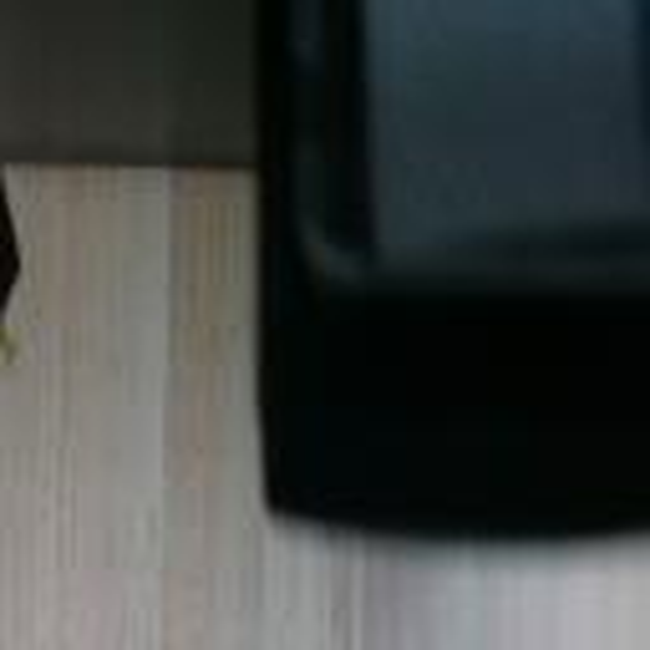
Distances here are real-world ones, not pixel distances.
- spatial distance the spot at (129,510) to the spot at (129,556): 1 cm.
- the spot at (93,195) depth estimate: 18 cm.
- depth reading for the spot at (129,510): 18 cm.
